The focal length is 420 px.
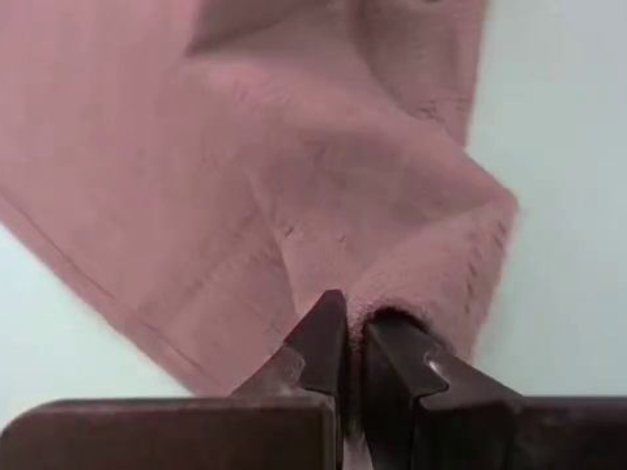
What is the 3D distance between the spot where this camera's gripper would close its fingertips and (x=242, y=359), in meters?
0.12

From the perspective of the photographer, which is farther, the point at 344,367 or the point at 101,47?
the point at 101,47

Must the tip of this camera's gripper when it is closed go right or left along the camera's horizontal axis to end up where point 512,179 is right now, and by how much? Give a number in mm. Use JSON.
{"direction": "right", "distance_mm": 104}

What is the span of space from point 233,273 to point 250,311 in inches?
0.87

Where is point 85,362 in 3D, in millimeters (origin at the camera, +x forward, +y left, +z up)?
(210, 115, -64)

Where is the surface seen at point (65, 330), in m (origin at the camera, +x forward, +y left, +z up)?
(0.216, 0.129, -0.050)

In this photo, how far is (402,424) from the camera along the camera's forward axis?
0.211ft

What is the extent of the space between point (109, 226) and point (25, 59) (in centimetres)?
12.3

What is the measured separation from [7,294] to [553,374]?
11.19 inches

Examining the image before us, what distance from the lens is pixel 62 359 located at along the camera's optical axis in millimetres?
210

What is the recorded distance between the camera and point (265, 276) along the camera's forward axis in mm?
221

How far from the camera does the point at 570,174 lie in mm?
241

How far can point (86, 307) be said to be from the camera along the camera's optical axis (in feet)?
0.73

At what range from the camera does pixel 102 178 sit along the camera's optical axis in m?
0.24

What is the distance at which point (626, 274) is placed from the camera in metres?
0.22

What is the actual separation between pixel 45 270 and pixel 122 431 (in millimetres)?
232

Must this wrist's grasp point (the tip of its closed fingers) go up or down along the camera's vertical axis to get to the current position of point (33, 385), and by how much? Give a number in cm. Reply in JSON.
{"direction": "down", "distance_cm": 5.5}

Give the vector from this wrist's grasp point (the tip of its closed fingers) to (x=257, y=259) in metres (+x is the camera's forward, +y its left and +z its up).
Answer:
(0.114, 0.038, 0.007)

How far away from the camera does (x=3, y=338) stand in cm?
21.4

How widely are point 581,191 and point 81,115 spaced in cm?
29.1

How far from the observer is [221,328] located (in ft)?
0.72

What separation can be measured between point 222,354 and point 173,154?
0.375 feet

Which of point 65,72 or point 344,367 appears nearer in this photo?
point 344,367

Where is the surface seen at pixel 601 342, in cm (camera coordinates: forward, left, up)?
(21.1, -14.4, -5.4)
